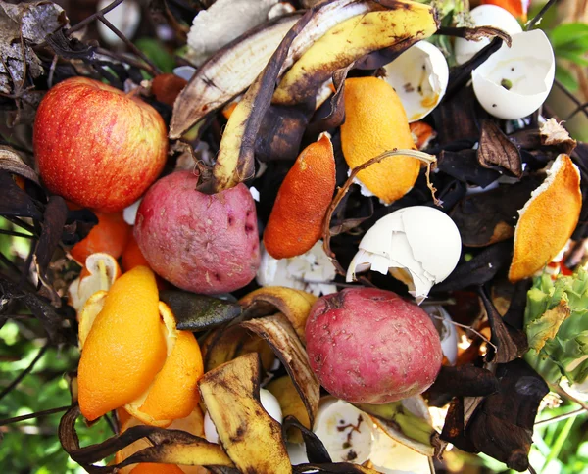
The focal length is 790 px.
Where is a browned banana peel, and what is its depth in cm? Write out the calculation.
Location: (154, 453)
Edge pixels: (60, 440), (228, 457)
Size in pixels = sqrt((228 - 60)^2 + (457 - 440)^2) = 169 px
True size: about 8.8 cm
Distance = focal length * true size / size in pixels = 790 * 8.8 / 169 = 41.1 cm
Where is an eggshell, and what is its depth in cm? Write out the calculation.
Location: (411, 249)
Edge pixels: (353, 258), (461, 241)
Size in pixels = sqrt((461 - 353)^2 + (258 - 241)^2) = 109 px
True size: about 5.9 cm
Distance = focal length * true size / size in pixels = 790 * 5.9 / 109 = 42.8 cm
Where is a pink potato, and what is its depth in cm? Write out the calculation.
Location: (371, 346)
Edge pixels: (306, 325), (440, 367)
Size in pixels = sqrt((440 - 306)^2 + (367 - 325)^2) = 140 px
True size: about 7.5 cm
Distance = focal length * true size / size in pixels = 790 * 7.5 / 140 = 42.3 cm
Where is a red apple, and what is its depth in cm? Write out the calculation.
Location: (98, 144)
Edge pixels: (40, 104), (152, 182)
Size in pixels = sqrt((152 - 40)^2 + (182 - 104)^2) = 136 px
True size: about 7.5 cm
Distance = focal length * true size / size in pixels = 790 * 7.5 / 136 = 43.6 cm
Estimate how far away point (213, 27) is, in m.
0.478
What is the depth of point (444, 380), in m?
0.455
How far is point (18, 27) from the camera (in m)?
0.445
